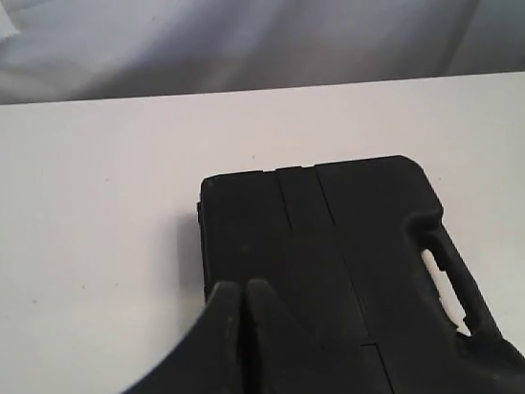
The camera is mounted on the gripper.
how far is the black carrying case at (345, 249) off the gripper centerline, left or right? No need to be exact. Right 0.09 m
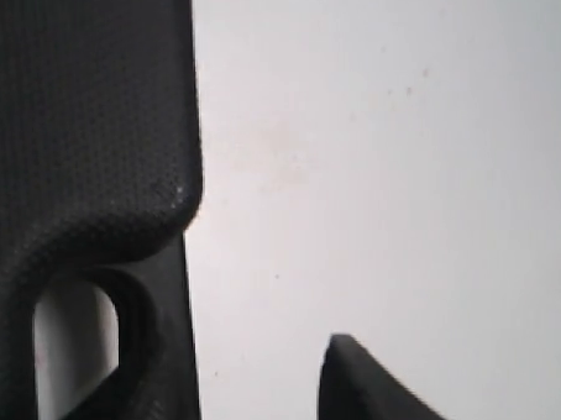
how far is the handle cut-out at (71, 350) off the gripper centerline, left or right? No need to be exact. Left 0.05 m
